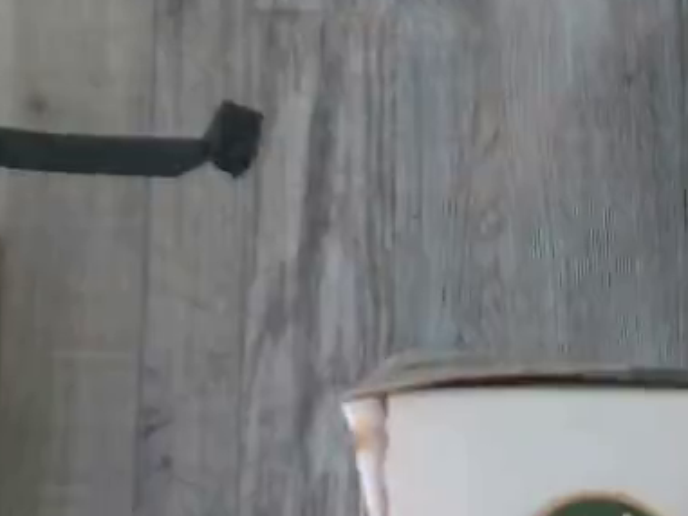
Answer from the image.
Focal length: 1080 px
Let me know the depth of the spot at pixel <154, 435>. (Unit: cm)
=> 50.3 cm
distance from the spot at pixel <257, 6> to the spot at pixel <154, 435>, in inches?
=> 8.3 in
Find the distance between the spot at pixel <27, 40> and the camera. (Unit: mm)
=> 532 mm
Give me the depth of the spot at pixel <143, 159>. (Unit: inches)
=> 20.5 in
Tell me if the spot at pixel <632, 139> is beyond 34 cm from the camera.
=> Yes
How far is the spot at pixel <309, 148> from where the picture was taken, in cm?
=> 51.8 cm
